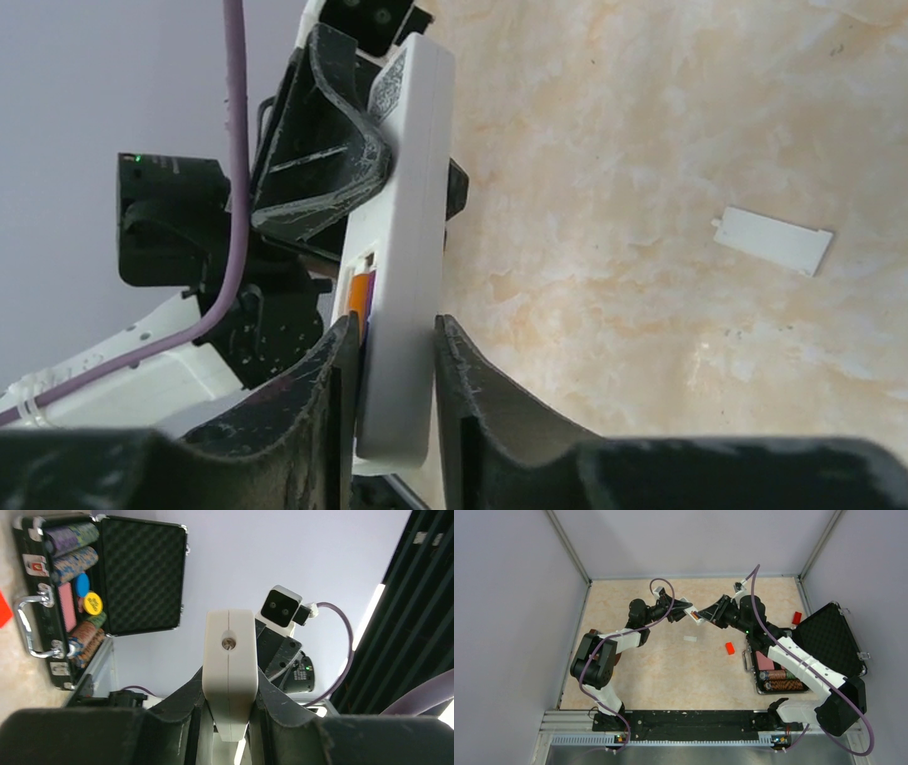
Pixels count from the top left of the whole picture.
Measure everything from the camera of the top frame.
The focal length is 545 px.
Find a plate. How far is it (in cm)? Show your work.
Location: (774, 240)
Edges: (764, 259), (775, 219)
Size in the image = sqrt((775 - 764)^2 + (259 - 219)^2) = 41 px
Real size: about 2.5 cm
Distance = focal length * real size / size in the image = 545 * 2.5 / 41 = 33.2 cm
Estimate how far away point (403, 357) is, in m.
0.14
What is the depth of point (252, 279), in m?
0.32
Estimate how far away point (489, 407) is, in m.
0.09
